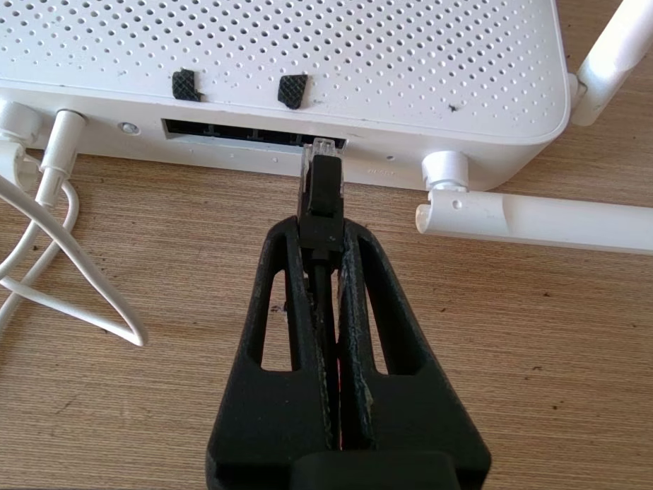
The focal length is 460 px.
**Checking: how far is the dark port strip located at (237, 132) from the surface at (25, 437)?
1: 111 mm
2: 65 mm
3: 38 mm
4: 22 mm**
1

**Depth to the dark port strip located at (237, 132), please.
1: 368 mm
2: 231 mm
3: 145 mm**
3

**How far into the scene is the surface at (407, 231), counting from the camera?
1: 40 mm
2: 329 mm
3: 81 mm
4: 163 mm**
4

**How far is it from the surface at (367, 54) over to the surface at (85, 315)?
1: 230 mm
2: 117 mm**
2

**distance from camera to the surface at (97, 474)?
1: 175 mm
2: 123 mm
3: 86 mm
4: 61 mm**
2

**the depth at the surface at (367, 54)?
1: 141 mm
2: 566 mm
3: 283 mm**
1

